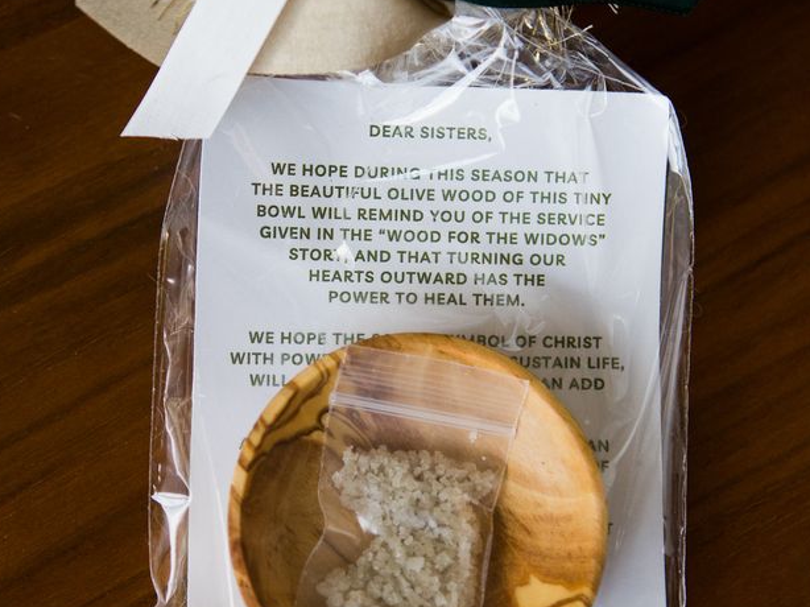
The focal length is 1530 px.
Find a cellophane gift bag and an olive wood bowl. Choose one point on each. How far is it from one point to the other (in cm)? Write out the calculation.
Cellophane gift bag: at (418, 247), depth ≈ 32.5 cm
Olive wood bowl: at (516, 565), depth ≈ 31.5 cm
Gap across the image ≈ 6.9 cm
Depth gap = 32.5 − 31.5 = 1.0 cm
Total distance = √(gap across the image² + depth gap²) = √(6.9² + 1.0²) = 7.0 cm
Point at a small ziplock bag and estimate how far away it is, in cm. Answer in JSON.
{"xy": [406, 510], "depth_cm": 31.5}
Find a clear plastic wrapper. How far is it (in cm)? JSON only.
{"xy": [446, 65], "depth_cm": 32.7}
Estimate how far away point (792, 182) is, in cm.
33.6
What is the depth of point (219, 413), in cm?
31.9
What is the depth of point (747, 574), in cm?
32.5
